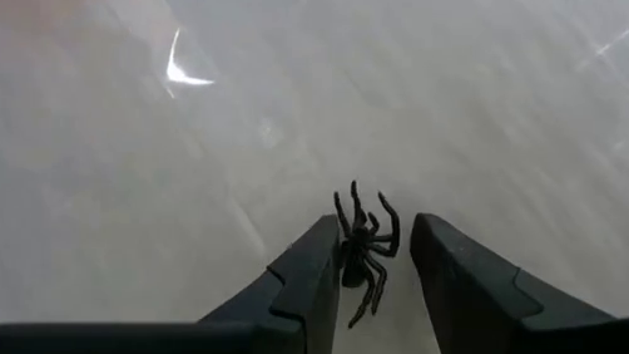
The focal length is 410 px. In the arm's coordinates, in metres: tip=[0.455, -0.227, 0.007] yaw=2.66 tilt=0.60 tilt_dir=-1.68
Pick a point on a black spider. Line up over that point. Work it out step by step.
Black spider: pixel (365, 244)
Where the gripper would land: (387, 242)
Gap right in the picture: about -0.005 m
Gap up in the picture: about -0.001 m
Picture right, in the arm's axes = (cos(yaw), sin(yaw)) = (cos(2.66), sin(2.66)) = (-0.886, 0.463)
Picture up, in the arm's axes = (-sin(yaw), cos(yaw)) = (-0.463, -0.886)
Move = gap right * picture right + gap up * picture up = -0.005 * (-0.886, 0.463) + (-0.001) * (-0.463, -0.886) = (0.005, -0.001) m
Goal = tip + move = (0.455, -0.227) + (0.005, -0.001) = (0.460, -0.228) m
Distance to move = sqrt(0.005^2 + (-0.001)^2) = 0.005 m
Already lined up (within 0.02 m)? 0.005 < 0.02, so yes
